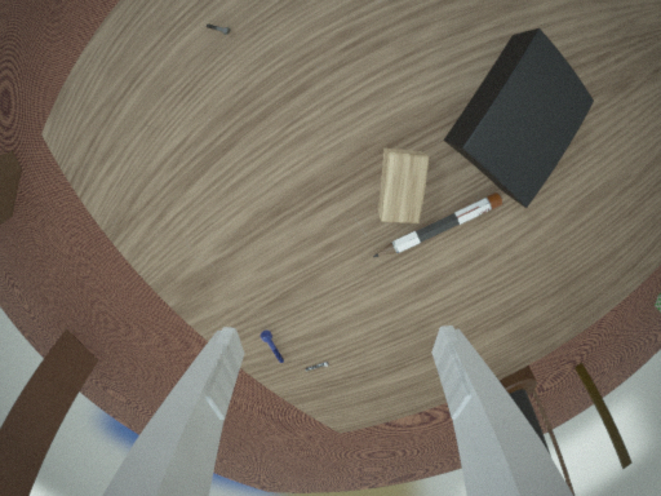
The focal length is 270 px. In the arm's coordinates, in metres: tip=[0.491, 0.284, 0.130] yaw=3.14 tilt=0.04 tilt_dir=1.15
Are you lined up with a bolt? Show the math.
Bolt: at (266, 337)
Spot straight below the gripper: (339, 230)
Error right in the image ~ -0.069 m
Error up in the image ~ -0.107 m
Image right, in the arm's axes = (cos(yaw), sin(yaw)) = (cos(3.14), sin(3.14)) = (-1.000, 0.002)
Image up, in the arm's axes = (-sin(yaw), cos(yaw)) = (-0.002, -1.000)
Move = error right * image right + error up * image up = -0.069 * (-1.000, 0.002) + (-0.107) * (-0.002, -1.000) = (0.069, 0.107) m
Goal = tip + move = (0.491, 0.284) + (0.069, 0.107) = (0.560, 0.391) m
Length of the move = sqrt(0.069**2 + 0.107**2) = 0.127 m
Lined up (within 0.02 m)? 0.127 >= 0.02, so no
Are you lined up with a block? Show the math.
Block: at (403, 185)
Spot straight below the gripper: (339, 230)
Error right in the image ~ 0.040 m
Error up in the image ~ 0.040 m
Image right, in the arm's axes = (cos(yaw), sin(yaw)) = (cos(3.14), sin(3.14)) = (-1.000, 0.002)
Image up, in the arm's axes = (-sin(yaw), cos(yaw)) = (-0.002, -1.000)
Move = error right * image right + error up * image up = 0.040 * (-1.000, 0.002) + 0.040 * (-0.002, -1.000) = (-0.040, -0.040) m
Goal = tip + move = (0.491, 0.284) + (-0.040, -0.040) = (0.451, 0.244) m
Length of the move = sqrt((-0.040)**2 + (-0.040)**2) = 0.057 m
Lined up (within 0.02 m)? 0.057 >= 0.02, so no
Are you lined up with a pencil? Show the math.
Pencil: at (442, 225)
Spot straight below the gripper: (339, 230)
Error right in the image ~ 0.074 m
Error up in the image ~ 0.009 m
Image right, in the arm's axes = (cos(yaw), sin(yaw)) = (cos(3.14), sin(3.14)) = (-1.000, 0.002)
Image up, in the arm's axes = (-sin(yaw), cos(yaw)) = (-0.002, -1.000)
Move = error right * image right + error up * image up = 0.074 * (-1.000, 0.002) + 0.009 * (-0.002, -1.000) = (-0.074, -0.009) m
Goal = tip + move = (0.491, 0.284) + (-0.074, -0.009) = (0.417, 0.275) m
Length of the move = sqrt((-0.074)**2 + (-0.009)**2) = 0.075 m
Lined up (within 0.02 m)? 0.075 >= 0.02, so no
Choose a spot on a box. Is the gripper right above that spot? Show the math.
Box: at (522, 116)
Spot straight below the gripper: (339, 230)
Error right in the image ~ 0.109 m
Error up in the image ~ 0.092 m
Image right, in the arm's axes = (cos(yaw), sin(yaw)) = (cos(3.14), sin(3.14)) = (-1.000, 0.002)
Image up, in the arm's axes = (-sin(yaw), cos(yaw)) = (-0.002, -1.000)
Move = error right * image right + error up * image up = 0.109 * (-1.000, 0.002) + 0.092 * (-0.002, -1.000) = (-0.109, -0.092) m
Goal = tip + move = (0.491, 0.284) + (-0.109, -0.092) = (0.382, 0.192) m
Length of the move = sqrt((-0.109)**2 + (-0.092)**2) = 0.143 m
Lined up (within 0.02 m)? 0.143 >= 0.02, so no
